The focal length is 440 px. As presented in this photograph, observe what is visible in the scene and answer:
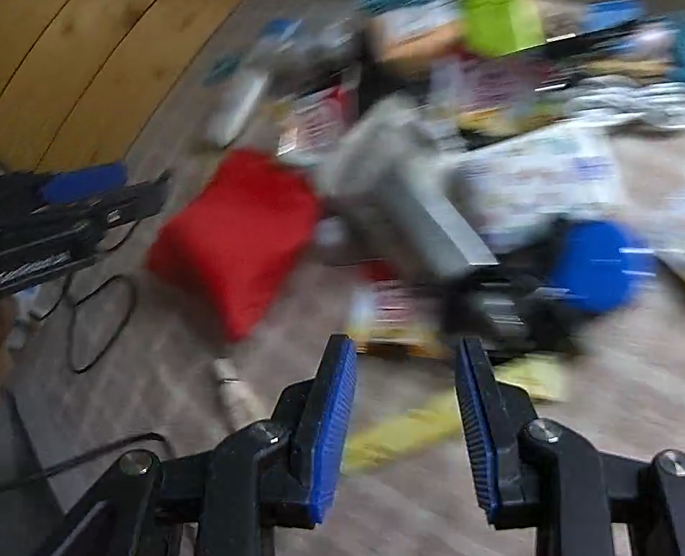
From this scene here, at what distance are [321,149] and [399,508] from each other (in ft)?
0.69

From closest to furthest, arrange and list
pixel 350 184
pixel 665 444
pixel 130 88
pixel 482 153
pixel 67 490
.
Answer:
pixel 665 444, pixel 482 153, pixel 350 184, pixel 67 490, pixel 130 88

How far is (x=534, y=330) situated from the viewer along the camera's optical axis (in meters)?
0.19

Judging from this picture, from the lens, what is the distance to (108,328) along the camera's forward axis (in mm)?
357

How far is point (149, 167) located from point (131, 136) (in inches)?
3.48

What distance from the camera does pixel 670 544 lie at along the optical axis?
0.04m

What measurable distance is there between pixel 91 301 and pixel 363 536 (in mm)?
335

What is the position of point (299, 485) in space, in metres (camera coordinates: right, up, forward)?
(-0.008, -0.036, 0.071)

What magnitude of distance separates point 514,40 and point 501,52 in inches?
0.50

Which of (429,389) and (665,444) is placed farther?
(429,389)

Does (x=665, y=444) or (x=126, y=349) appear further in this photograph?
(x=126, y=349)

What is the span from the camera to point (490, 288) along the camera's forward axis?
200 mm

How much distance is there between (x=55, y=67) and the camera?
371 mm

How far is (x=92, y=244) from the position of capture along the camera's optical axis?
0.17 metres

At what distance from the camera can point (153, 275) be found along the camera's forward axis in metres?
0.35

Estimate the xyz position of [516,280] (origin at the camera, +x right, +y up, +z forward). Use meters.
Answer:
(0.081, -0.002, 0.195)

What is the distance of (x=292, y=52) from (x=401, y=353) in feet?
0.79

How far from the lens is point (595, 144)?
18.9cm

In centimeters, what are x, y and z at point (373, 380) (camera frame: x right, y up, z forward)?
(1.5, -5.3, 22.6)

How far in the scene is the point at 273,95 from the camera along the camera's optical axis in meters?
0.34

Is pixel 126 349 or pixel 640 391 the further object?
pixel 126 349

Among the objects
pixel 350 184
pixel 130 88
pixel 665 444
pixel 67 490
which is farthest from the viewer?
pixel 130 88

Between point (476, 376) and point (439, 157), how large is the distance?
15.2 centimetres
